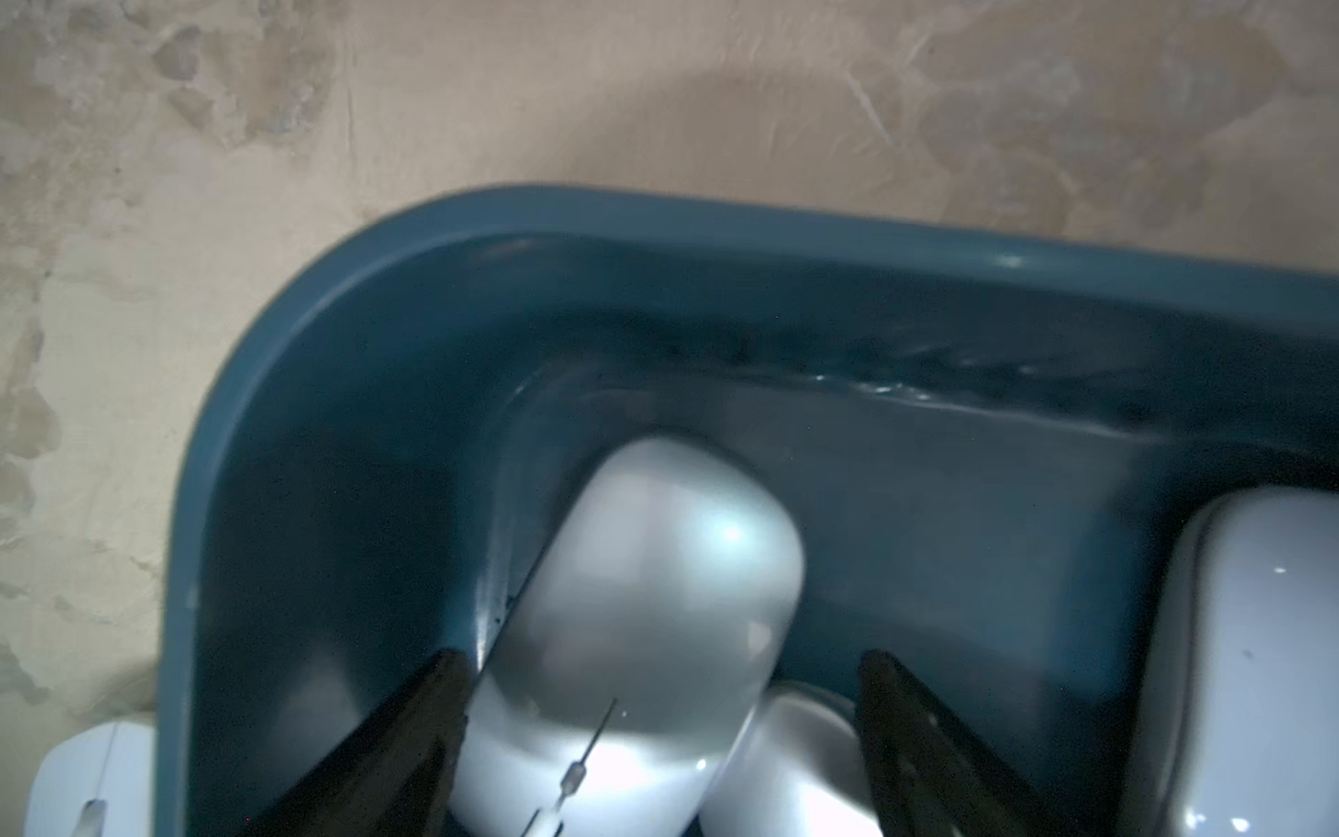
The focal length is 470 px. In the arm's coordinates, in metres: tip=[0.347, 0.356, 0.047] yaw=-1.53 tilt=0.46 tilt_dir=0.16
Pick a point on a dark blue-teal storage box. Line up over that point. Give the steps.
Dark blue-teal storage box: at (653, 217)
Spot straight below the gripper: (666, 669)
Gap right in the picture ≈ 0.001 m
Gap up in the picture ≈ 0.072 m
Picture right, in the arm's axes = (cos(yaw), sin(yaw)) = (cos(-1.53), sin(-1.53)) = (0.041, -0.999)
Picture up, in the arm's axes = (-sin(yaw), cos(yaw)) = (0.999, 0.041)
Move = gap right * picture right + gap up * picture up = 0.001 * (0.041, -0.999) + 0.072 * (0.999, 0.041) = (0.072, 0.002) m
Target = tip + move = (0.347, 0.356) + (0.072, 0.002) = (0.419, 0.358) m
Length of the move = sqrt(0.072^2 + 0.002^2) = 0.072 m
Lined up already (within 0.02 m)? 0.072 >= 0.02, so no
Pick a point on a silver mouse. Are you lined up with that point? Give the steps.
Silver mouse: at (637, 580)
Spot straight below the gripper: (666, 669)
Gap right in the picture ≈ -0.006 m
Gap up in the picture ≈ 0.017 m
Picture right, in the arm's axes = (cos(yaw), sin(yaw)) = (cos(-1.53), sin(-1.53)) = (0.041, -0.999)
Picture up, in the arm's axes = (-sin(yaw), cos(yaw)) = (0.999, 0.041)
Move = gap right * picture right + gap up * picture up = -0.006 * (0.041, -0.999) + 0.017 * (0.999, 0.041) = (0.017, 0.007) m
Target = tip + move = (0.347, 0.356) + (0.017, 0.007) = (0.364, 0.363) m
Length of the move = sqrt(0.017^2 + 0.007^2) = 0.018 m
Lined up (within 0.02 m)? 0.018 < 0.02, so yes
